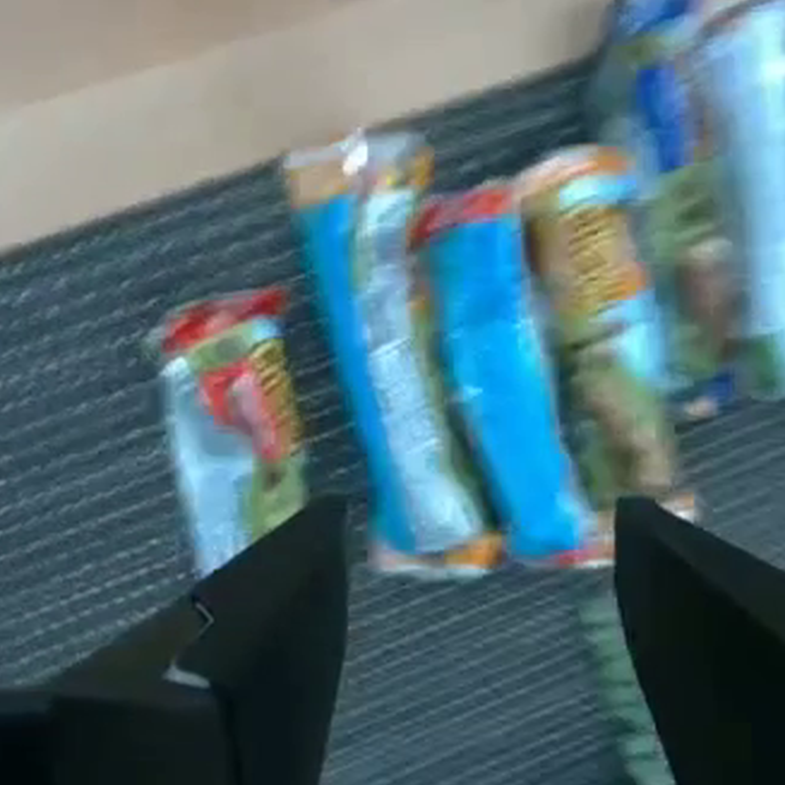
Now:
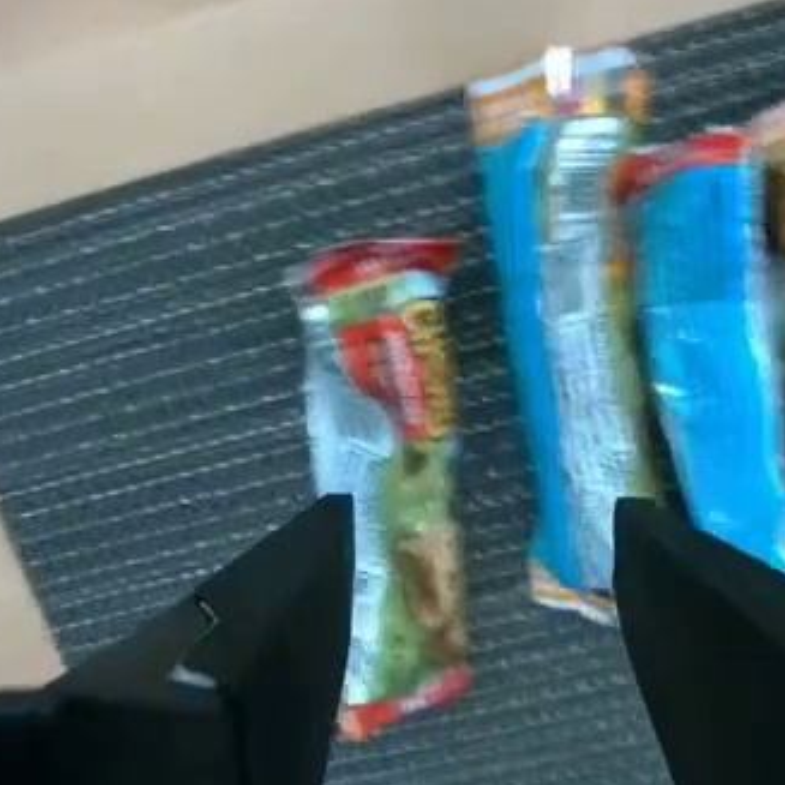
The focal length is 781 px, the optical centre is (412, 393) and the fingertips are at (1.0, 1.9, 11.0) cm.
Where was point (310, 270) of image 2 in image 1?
[168, 328]
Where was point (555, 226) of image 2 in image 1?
[369, 277]
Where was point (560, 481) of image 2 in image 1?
[391, 472]
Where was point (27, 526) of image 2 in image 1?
out of view
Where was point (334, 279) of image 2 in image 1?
[190, 334]
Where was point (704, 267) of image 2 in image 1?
[485, 297]
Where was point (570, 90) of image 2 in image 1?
[367, 166]
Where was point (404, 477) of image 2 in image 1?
[266, 486]
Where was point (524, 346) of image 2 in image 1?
[350, 368]
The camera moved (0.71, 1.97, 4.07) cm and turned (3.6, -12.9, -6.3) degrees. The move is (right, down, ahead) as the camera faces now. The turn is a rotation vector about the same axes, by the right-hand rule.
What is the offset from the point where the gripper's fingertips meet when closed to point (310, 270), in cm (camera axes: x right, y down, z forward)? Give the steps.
Same point in image 1: (168, 328)
Lens distortion: small
With the camera's turn undone = (168, 328) rotated by (-3.6, 12.9, 6.3) degrees = (357, 363)
Parallax in y = 363 - 270 = 93 px
Pixels from centre = 363 - 393 = -30 px
Depth = (focal length · move down - pixels from centre · move ahead) / parallax = (781 · 1.97 - (-30) · 4.07) / 93 = (1538.57 - (-122.1)) / 93 = 1660.67 / 93 = 17.9 cm
Right of the camera = (x - centre x) · depth / focal length = (310 - 412) · 17.9 / 781 = -2.3 cm
Down from the camera = (y - centre y) · depth / focal length = (270 - 393) · 17.9 / 781 = -2.8 cm
Offset = (right, down, depth) - fingertips = (-2.3, -2.8, 17.9) - (1.0, 1.9, 11.0) = (-3.3, -4.7, 6.9) cm
Between the fingers? no
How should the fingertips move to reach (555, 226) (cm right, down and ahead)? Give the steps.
Same point in image 1: (369, 277)
Lens distortion: small
With the camera's turn undone = (369, 277) rotated by (-3.6, 12.9, 6.3) degrees = (556, 331)
Parallax in y = 331 - 226 = 105 px
Pixels from centre = 331 - 393 = -62 px
Depth = (focal length · move down - pixels from centre · move ahead) / parallax = (781 · 1.97 - (-62) · 4.07) / 105 = (1538.57 - (-252.34)) / 105 = 1790.91 / 105 = 17.1 cm
Right of the camera = (x - centre x) · depth / focal length = (555 - 412) · 17.1 / 781 = 3.1 cm
Down from the camera = (y - centre y) · depth / focal length = (226 - 393) · 17.1 / 781 = -3.7 cm
Offset = (right, down, depth) - fingertips = (3.1, -3.7, 17.1) - (1.0, 1.9, 11.0) = (2.1, -5.6, 6.1) cm
Between the fingers? no
